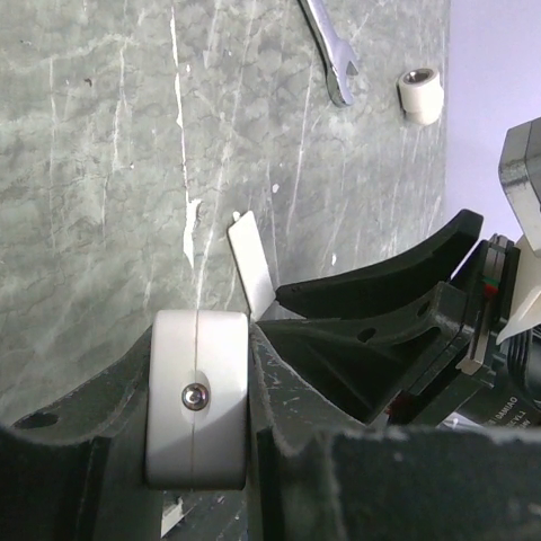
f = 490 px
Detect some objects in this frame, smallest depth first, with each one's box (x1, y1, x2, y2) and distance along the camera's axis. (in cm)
metal wrench: [300, 0, 358, 107], 34.3 cm
white tape roll: [398, 68, 444, 125], 47.4 cm

